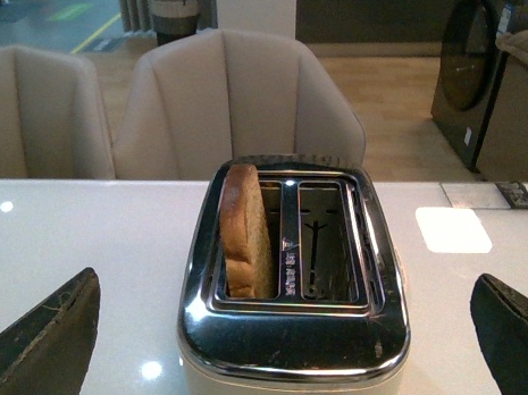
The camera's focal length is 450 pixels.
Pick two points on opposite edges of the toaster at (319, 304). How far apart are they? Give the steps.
Real size: about 14.9 cm
Opposite edges: (179, 304), (404, 304)
Size in pixels = 404 - 179 = 225 px
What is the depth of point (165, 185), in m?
0.775
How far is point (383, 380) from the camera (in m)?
0.258
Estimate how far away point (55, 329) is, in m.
0.079
